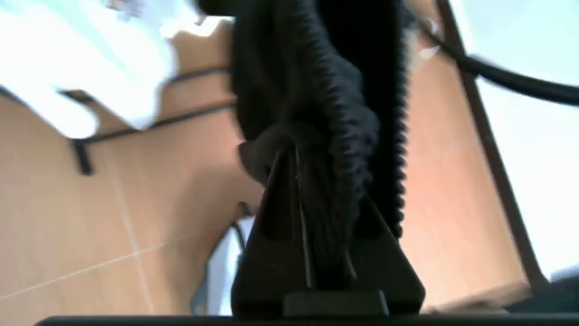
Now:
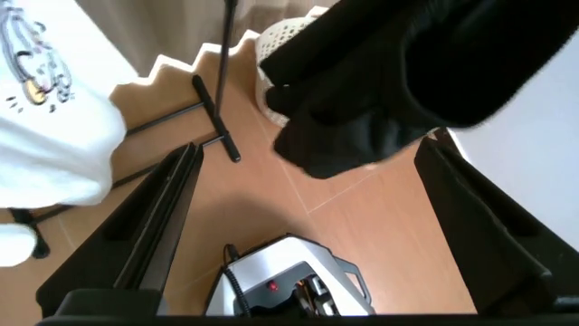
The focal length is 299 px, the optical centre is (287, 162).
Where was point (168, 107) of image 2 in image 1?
[218, 62]
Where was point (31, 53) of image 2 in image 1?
out of view
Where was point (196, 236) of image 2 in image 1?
[222, 188]
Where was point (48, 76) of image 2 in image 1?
out of view
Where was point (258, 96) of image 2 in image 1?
hidden
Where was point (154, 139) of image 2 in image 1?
[200, 89]
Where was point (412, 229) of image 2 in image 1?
[435, 228]
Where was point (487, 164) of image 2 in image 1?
[531, 177]
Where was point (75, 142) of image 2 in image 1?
[135, 61]
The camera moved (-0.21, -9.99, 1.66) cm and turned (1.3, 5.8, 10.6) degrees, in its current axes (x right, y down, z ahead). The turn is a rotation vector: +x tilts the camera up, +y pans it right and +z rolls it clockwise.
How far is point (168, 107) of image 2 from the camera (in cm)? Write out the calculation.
In image 1: (218, 62)
Lens distortion: small
With the camera's turn undone = (218, 62) rotated by (-1.3, -5.8, -10.6) degrees = (169, 84)
Shift in y = 84 - 107 = -23 px
Pixels from centre = 84 - 162 = -78 px
Depth = (focal length * move down - pixels from centre * move ahead) / shift = (299 * (-9.99) - (-78) * 1.66) / (-23) = (-2987.01 - (-129.48)) / (-23) = -2857.53 / (-23) = 124.2 cm
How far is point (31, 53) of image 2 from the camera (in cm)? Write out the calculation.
In image 1: out of view, so can't triangulate
Depth ~ 46.0 cm
